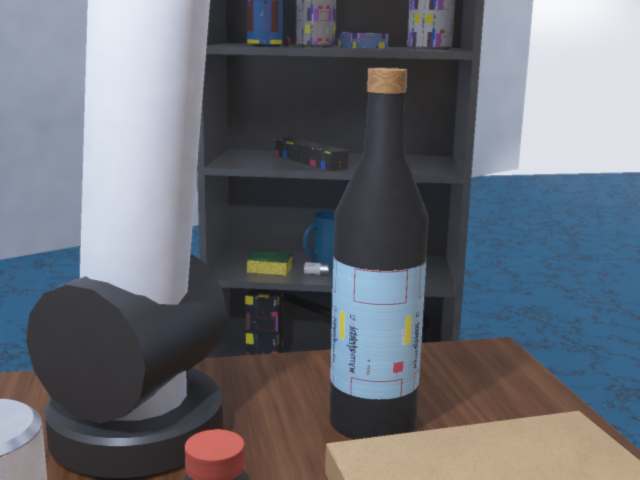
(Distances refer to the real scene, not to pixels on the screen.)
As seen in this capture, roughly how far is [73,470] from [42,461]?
0.557 feet

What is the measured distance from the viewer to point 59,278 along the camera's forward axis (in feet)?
10.035

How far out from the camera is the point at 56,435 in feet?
1.915

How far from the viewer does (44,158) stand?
10.862 feet

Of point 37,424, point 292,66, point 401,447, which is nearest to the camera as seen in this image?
point 37,424

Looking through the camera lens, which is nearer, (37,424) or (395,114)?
(37,424)

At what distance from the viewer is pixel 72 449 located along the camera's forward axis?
1.887ft

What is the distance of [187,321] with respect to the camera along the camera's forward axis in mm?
594

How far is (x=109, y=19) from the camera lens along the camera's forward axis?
1.658 ft

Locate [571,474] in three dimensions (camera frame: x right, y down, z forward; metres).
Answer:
(0.180, 0.168, 0.547)

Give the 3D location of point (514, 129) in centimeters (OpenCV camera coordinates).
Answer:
(139.6, -79.3, 548.9)

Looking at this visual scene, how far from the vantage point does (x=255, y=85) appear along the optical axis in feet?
5.605

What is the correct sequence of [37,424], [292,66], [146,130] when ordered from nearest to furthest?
[37,424] → [146,130] → [292,66]

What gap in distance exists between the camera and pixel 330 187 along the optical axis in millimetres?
1758

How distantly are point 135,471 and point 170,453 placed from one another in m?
0.028

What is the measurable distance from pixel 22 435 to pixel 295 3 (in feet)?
4.582

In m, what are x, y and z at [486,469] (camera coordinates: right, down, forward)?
(0.120, 0.165, 0.551)

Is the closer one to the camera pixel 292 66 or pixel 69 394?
pixel 69 394

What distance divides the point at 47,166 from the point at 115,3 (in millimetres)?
3021

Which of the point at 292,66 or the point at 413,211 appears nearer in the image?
the point at 413,211

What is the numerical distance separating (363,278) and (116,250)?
0.188m

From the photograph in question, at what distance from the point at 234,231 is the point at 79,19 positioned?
1.927 m

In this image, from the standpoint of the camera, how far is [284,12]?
166.1 cm
